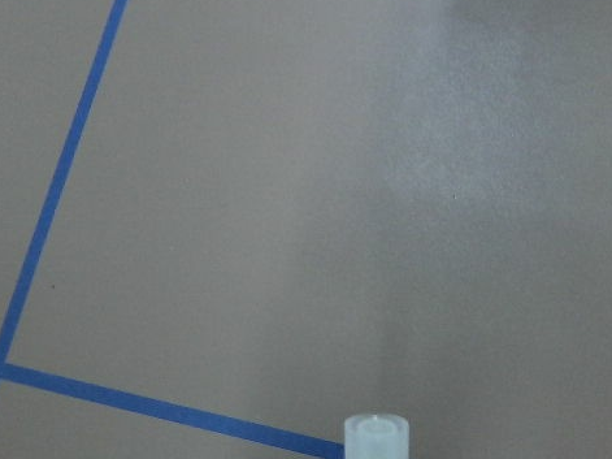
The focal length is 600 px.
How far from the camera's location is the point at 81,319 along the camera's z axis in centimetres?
38.3

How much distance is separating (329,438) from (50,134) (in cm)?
27.8

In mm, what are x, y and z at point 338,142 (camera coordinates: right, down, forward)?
(21, -56, 388)

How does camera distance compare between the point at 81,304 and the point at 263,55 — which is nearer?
the point at 81,304

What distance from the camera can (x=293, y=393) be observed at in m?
0.352

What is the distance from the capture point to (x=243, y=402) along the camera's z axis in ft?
1.164

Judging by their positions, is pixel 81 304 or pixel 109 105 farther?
pixel 109 105

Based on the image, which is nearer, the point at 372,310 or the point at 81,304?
the point at 372,310

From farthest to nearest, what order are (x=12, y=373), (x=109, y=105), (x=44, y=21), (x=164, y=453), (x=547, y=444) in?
(x=44, y=21)
(x=109, y=105)
(x=12, y=373)
(x=164, y=453)
(x=547, y=444)

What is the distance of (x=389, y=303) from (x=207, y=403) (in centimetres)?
12.3

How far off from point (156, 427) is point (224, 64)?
0.788ft

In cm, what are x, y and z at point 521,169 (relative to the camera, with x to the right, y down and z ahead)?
(13.3, -3.7, 36.5)

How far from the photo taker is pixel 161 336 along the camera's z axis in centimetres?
37.3

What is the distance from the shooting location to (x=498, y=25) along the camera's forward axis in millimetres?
392

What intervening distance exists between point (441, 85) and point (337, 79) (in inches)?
2.69

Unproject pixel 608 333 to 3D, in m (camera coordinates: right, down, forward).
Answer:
(0.171, 0.059, 0.333)

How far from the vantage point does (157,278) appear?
38.3cm

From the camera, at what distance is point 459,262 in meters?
0.356

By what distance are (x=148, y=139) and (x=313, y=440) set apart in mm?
223

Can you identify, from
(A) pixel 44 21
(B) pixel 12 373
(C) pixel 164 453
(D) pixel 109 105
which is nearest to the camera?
(C) pixel 164 453

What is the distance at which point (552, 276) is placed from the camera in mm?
346

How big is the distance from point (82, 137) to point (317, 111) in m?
0.164

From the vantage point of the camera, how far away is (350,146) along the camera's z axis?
386mm
